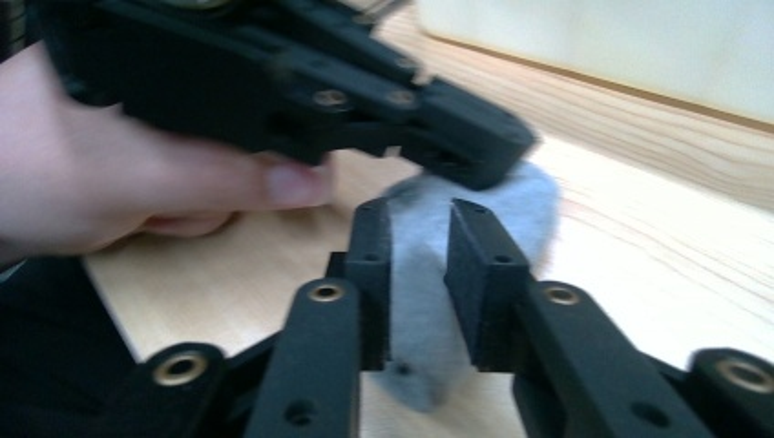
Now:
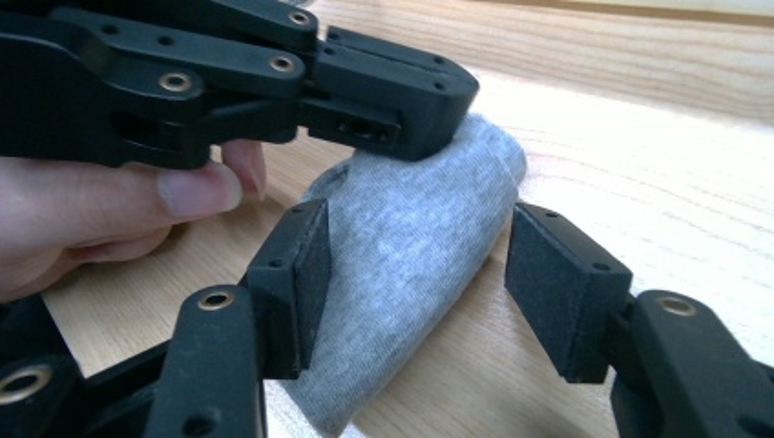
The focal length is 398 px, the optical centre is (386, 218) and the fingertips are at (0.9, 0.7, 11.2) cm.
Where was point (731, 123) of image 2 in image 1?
[707, 194]
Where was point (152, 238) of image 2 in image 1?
[218, 220]
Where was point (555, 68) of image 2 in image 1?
[573, 128]
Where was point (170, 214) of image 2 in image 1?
[268, 201]
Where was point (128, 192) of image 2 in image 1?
[244, 176]
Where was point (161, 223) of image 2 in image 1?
[254, 207]
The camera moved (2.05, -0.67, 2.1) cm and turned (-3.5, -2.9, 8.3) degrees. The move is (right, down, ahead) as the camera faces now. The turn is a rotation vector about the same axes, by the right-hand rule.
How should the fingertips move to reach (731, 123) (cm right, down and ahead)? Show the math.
In image 1: (707, 194)
Lens distortion: small
Corrected for the turn = (707, 194) rotated by (3.5, 2.9, -8.3) degrees = (736, 118)
Parallax in x = 736 − 731 = 5 px, too small to triangulate
Depth by eye ≈ 11.4 cm
Right of the camera = (x − centre x) × depth ÷ focal length = (731 − 386) × 11.4 ÷ 398 = 9.9 cm
Down from the camera = (y − centre y) × depth ÷ focal length = (123 − 218) × 11.4 ÷ 398 = -2.7 cm
Offset = (right, down, depth) − fingertips = (9.9, -2.7, 11.4) − (0.9, 0.7, 11.2) = (9.0, -3.4, 0.2) cm
Between the fingers? no
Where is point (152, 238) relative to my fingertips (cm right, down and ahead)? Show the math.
In image 1: (218, 220)
Lens distortion: small
Corrected for the turn = (218, 220) rotated by (3.5, 2.9, -8.3) degrees = (241, 218)
Parallax in x = 241 − 152 = 89 px
Pixels from centre = 241 − 386 = -145 px
Depth = (focal length × move right − pixels from centre × move ahead) ÷ parallax = (398 × 2.05 − (-145) × 2.1) ÷ 89 = (815.9 − (-304.5)) ÷ 89 = 1120.4 ÷ 89 = 12.6 cm
Right of the camera = (x − centre x) × depth ÷ focal length = (152 − 386) × 12.6 ÷ 398 = -7.4 cm
Down from the camera = (y − centre y) × depth ÷ focal length = (238 − 218) × 12.6 ÷ 398 = 0.6 cm
Offset = (right, down, depth) − fingertips = (-7.4, 0.6, 12.6) − (0.9, 0.7, 11.2) = (-8.3, -0.1, 1.4) cm
Between the fingers? no
